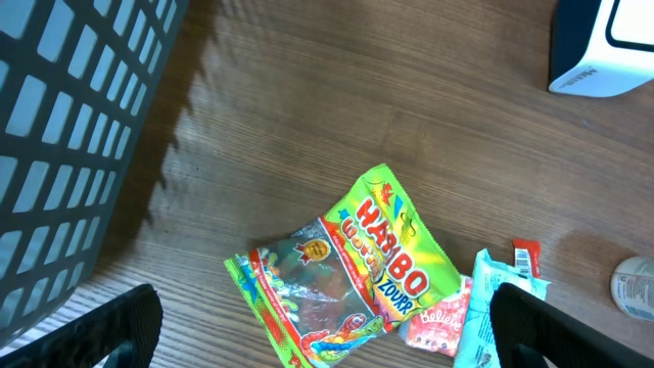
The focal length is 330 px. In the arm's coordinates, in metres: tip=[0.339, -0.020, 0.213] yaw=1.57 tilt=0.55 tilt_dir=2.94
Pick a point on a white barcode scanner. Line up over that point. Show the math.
White barcode scanner: pixel (603, 29)
Going straight down, the gripper lands at: (298, 239)
Error right in the picture ≈ 0.272 m
Error up in the picture ≈ 0.194 m
Picture right, in the arm's axes = (cos(yaw), sin(yaw)) = (cos(1.57), sin(1.57)) = (0.001, 1.000)
Picture up, in the arm's axes = (-sin(yaw), cos(yaw)) = (-1.000, 0.001)
Move = error right · picture right + error up · picture up = 0.272 · (0.001, 1.000) + 0.194 · (-1.000, 0.001) = (-0.194, 0.272) m
Goal = tip + move = (0.339, -0.020) + (-0.194, 0.272) = (0.145, 0.252) m
Distance to move = √((-0.194)² + 0.272²) = 0.334 m
Lined up to begin with (within 0.02 m)? 0.334 ≥ 0.02, so no
